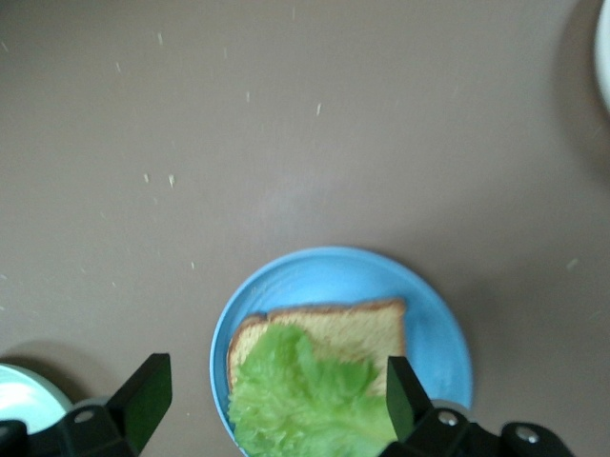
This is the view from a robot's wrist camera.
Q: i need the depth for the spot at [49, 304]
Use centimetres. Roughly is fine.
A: ~34 cm
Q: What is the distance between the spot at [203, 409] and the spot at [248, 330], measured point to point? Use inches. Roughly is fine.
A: ~4 in
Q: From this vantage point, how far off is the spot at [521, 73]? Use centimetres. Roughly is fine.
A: ~26 cm
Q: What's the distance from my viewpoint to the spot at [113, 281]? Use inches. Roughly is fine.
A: ~13 in
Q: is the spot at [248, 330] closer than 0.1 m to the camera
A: no
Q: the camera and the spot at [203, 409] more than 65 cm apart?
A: no
